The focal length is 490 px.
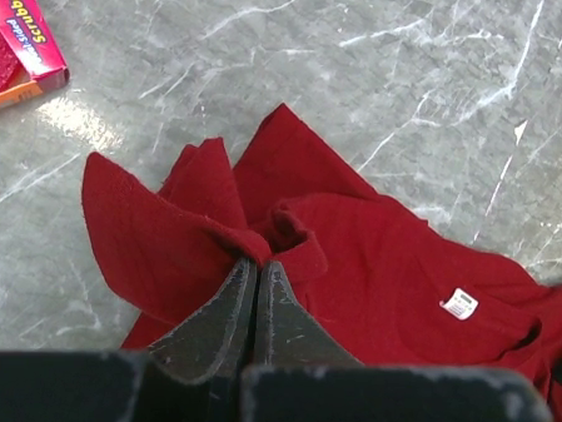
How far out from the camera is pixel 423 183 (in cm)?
39.4

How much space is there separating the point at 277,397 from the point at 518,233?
465 mm

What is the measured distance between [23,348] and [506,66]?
0.429 meters

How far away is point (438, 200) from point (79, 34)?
28.9 cm

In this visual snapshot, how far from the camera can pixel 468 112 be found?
1.349ft

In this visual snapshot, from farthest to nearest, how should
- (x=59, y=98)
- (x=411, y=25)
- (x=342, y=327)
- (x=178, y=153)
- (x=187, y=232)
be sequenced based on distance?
1. (x=411, y=25)
2. (x=342, y=327)
3. (x=178, y=153)
4. (x=59, y=98)
5. (x=187, y=232)

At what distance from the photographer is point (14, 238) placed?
0.897 ft

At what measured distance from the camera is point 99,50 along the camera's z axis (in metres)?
0.287

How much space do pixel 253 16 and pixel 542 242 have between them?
0.336 m

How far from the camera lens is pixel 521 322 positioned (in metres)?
0.412

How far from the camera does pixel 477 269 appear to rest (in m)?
0.400

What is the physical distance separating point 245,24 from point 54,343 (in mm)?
232

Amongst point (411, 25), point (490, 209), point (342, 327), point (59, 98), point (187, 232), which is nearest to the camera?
point (187, 232)

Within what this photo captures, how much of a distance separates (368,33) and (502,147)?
0.539ft

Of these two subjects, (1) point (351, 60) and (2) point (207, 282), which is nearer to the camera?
(2) point (207, 282)

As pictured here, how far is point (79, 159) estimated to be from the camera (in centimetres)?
28.5

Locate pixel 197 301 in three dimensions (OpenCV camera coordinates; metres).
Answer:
(-0.029, 0.031, 0.171)

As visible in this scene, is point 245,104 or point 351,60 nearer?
point 245,104

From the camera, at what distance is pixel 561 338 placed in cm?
43.9

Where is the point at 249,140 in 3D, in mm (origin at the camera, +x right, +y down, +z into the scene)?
(-21, -47, 330)

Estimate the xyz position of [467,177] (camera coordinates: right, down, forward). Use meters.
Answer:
(0.158, -0.029, 0.414)

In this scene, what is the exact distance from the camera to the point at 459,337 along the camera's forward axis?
1.299 feet

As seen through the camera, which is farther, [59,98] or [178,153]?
[178,153]
